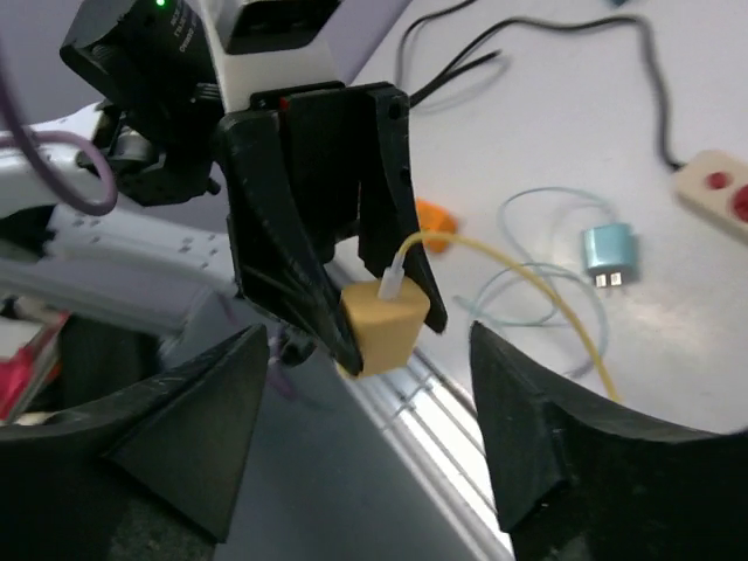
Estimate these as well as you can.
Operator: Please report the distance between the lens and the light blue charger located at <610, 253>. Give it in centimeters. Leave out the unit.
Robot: 41.1
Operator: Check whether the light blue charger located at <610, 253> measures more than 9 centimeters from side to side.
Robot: nope
